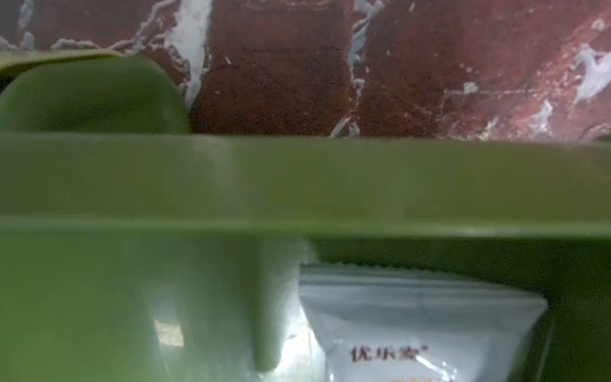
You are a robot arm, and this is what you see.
Checking the spot at (x=269, y=61) against the spot at (x=550, y=15), the one with less depth is the spot at (x=550, y=15).
The range from the camera to the spot at (x=317, y=289) is 84 millimetres.
distance from the spot at (x=290, y=340) to the spot at (x=550, y=15) is roughly 117 millimetres
The range from the camera to the spot at (x=485, y=55) is 121 millimetres.
In this image, the depth of the spot at (x=290, y=340) is roughly 99 millimetres.
